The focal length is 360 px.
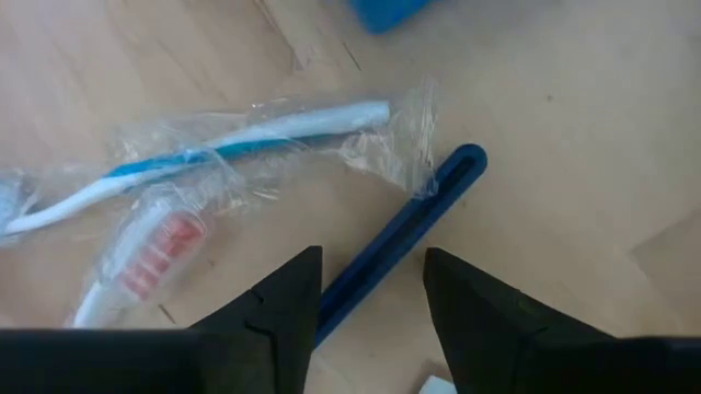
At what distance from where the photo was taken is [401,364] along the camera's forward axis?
109 millimetres

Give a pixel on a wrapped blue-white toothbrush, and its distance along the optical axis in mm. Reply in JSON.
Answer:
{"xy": [219, 148], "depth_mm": 110}

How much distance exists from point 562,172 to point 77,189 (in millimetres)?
154

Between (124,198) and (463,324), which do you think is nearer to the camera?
(463,324)

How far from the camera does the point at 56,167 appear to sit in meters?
0.120

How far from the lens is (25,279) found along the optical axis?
123 millimetres

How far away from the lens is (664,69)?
0.098 m

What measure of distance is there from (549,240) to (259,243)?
0.286ft

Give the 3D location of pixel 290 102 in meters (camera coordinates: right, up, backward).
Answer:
(-0.017, 0.030, -0.110)

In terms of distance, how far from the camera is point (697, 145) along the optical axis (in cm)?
9.7

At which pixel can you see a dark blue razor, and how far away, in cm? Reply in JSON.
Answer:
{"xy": [405, 246], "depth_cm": 10.6}

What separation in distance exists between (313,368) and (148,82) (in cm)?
10.6

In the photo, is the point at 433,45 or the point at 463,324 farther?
the point at 433,45

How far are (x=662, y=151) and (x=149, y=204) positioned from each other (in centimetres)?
15.5

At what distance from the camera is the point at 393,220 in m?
0.107

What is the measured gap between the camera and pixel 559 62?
0.100 metres

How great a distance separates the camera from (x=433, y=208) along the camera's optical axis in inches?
4.07

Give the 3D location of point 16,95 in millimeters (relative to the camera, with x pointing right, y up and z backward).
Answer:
(-113, 35, -121)
